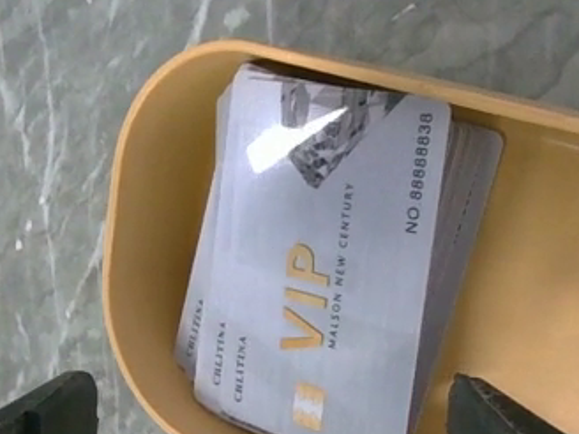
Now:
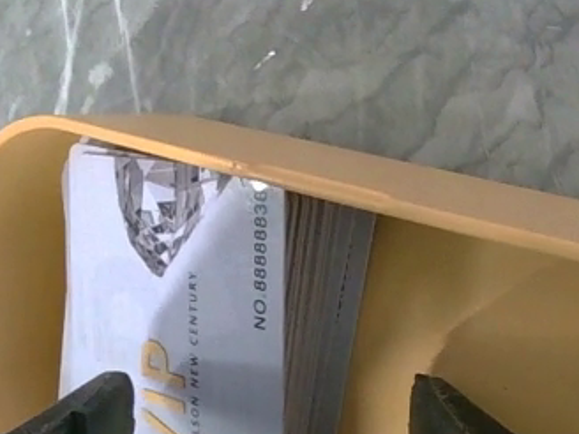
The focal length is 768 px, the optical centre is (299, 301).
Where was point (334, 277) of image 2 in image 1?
[466, 198]
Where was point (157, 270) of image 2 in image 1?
[314, 182]
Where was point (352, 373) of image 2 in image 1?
[462, 288]
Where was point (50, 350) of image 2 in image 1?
[183, 257]
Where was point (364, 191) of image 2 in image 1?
[539, 110]
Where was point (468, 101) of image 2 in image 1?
out of view
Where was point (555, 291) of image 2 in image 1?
out of view
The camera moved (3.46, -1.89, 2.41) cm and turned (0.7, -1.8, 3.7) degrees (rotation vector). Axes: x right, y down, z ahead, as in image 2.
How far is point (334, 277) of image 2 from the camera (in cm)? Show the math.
In image 1: (466, 198)
Lens distortion: small
Corrected for the turn = (466, 198) rotated by (-0.7, 1.8, -3.7) degrees = (484, 195)
Shift in x = 484 − 334 = 150 px
Pixels from centre = 484 − 299 = 185 px
Depth = (focal length × move right − pixels from centre × move ahead) / shift = (768 × 3.46 − 185 × 2.41) / 150 = (2657.28 − 445.85) / 150 = 2211.43 / 150 = 14.7 cm
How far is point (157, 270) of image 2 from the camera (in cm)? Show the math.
In image 1: (314, 182)
Lens distortion: small
Corrected for the turn = (314, 182) rotated by (-0.7, 1.8, -3.7) degrees = (331, 190)
Shift in x = 331 − 157 = 174 px
Pixels from centre = 331 − 299 = 32 px
Depth = (focal length × move right − pixels from centre × move ahead) / shift = (768 × 3.46 − 32 × 2.41) / 174 = (2657.28 − 77.12) / 174 = 2580.16 / 174 = 14.8 cm
